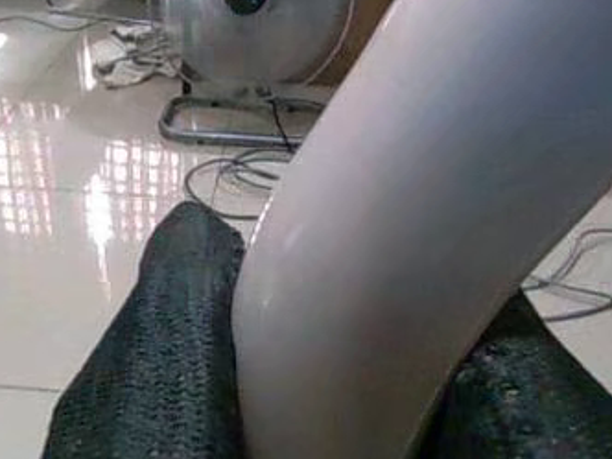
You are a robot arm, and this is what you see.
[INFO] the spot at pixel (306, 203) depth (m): 0.066
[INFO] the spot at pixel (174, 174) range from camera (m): 1.403
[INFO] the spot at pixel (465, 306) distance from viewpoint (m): 0.063
